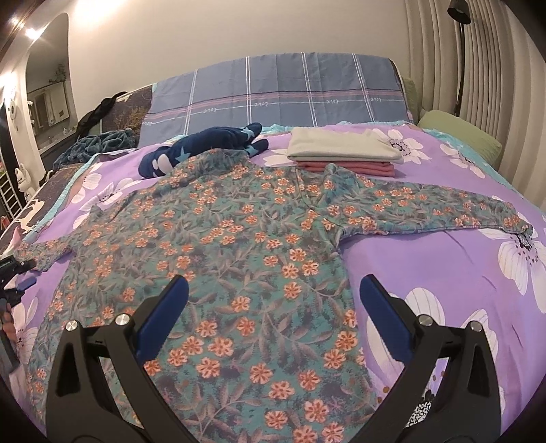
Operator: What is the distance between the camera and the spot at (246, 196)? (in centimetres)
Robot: 34.2 centimetres.
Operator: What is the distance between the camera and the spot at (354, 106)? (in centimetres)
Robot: 92.1 centimetres.
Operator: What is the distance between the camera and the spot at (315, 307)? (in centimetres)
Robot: 17.7 centimetres.
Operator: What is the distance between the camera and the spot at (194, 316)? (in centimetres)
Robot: 17.8 centimetres.
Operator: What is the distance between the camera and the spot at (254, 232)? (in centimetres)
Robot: 27.4 centimetres.
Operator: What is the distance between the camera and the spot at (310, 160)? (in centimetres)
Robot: 36.9 centimetres.
